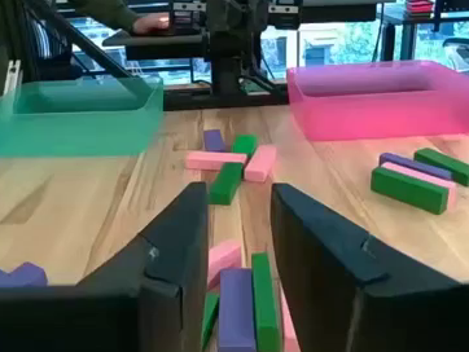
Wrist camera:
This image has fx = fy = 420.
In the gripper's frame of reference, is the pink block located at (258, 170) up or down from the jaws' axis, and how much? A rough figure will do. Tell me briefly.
It's 17 centimetres down.
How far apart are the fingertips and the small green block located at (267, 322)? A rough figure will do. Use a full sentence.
The small green block located at (267, 322) is located 19 centimetres from the end effector's fingertips.
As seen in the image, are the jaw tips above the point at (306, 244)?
Yes.
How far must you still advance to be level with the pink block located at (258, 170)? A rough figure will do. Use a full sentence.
Along where the gripper points, the separation between its tips and the pink block located at (258, 170) is 35 centimetres.
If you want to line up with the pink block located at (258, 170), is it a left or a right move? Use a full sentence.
For alignment with the pink block located at (258, 170), the direction of travel is right.
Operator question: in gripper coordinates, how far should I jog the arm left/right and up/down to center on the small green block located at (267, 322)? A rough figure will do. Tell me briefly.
Move 3 centimetres to the right and 16 centimetres down.
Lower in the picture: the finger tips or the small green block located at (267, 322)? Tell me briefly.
The small green block located at (267, 322) is lower in the picture.
